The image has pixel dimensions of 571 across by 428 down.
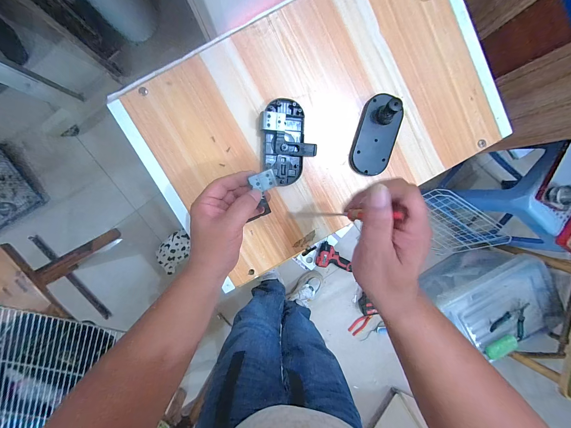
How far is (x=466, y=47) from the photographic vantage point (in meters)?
0.386

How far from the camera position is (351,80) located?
381mm

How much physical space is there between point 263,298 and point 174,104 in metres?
0.743

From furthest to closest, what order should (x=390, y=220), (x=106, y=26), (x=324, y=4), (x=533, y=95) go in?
(x=106, y=26) > (x=533, y=95) > (x=324, y=4) > (x=390, y=220)

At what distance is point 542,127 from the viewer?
2.000ft

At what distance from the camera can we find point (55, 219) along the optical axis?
3.631ft

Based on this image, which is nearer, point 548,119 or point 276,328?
point 548,119

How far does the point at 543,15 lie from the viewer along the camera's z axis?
47.6 cm

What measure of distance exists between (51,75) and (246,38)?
117.7 cm

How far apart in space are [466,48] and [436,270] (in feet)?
3.482

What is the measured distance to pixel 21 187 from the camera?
1045mm

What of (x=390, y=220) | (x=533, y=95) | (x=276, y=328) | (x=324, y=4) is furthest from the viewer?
(x=276, y=328)

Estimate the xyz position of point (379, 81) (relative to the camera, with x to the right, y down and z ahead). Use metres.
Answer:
(0.149, -0.210, 0.384)

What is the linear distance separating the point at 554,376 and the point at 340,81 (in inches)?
50.53

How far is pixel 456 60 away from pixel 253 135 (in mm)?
343

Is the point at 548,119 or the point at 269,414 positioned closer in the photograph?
the point at 269,414

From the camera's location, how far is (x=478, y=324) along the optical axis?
95.9cm

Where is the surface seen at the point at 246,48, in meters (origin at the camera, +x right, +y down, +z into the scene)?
(-0.059, -0.249, 0.364)

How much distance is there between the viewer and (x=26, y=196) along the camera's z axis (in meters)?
1.059

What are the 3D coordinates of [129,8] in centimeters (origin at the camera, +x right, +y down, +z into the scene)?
(-60.5, -79.9, 93.8)

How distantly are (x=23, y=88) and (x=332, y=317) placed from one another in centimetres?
146.3

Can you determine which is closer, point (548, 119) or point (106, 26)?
point (548, 119)

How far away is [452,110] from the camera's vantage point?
0.398m
